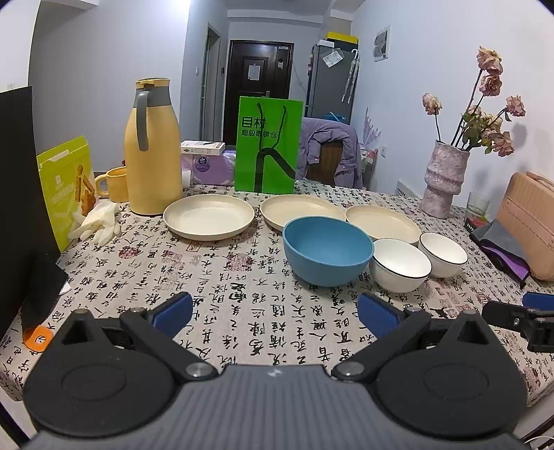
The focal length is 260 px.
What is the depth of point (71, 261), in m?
0.368
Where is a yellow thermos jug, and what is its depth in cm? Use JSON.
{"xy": [152, 138], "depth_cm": 47.3}
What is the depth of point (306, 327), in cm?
32.8
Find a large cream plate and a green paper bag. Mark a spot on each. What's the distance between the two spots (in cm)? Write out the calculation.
Large cream plate: pixel (206, 216), depth ≈ 57.0 cm
Green paper bag: pixel (266, 164), depth ≈ 69.7 cm
Gap in the image plane ≈ 19.7 cm
Depth gap = 69.7 − 57.0 = 12.7 cm
Distance = √(gap in the image plane² + depth gap²) = √(19.7² + 12.7²) = 23.4 cm
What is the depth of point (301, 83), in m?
4.252
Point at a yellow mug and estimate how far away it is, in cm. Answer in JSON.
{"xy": [116, 177], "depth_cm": 56.8}
